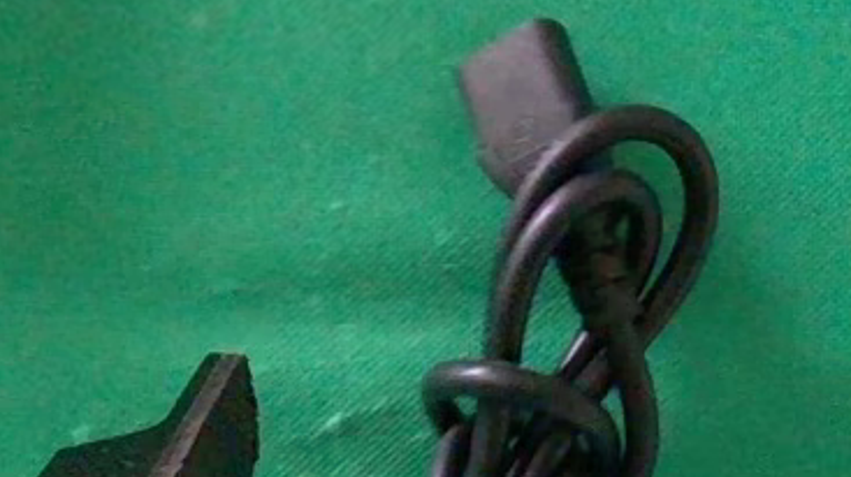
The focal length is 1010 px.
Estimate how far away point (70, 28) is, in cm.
20.5
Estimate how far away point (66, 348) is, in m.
0.213
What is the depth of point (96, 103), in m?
0.207
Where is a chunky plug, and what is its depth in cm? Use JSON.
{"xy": [525, 96], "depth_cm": 18.9}
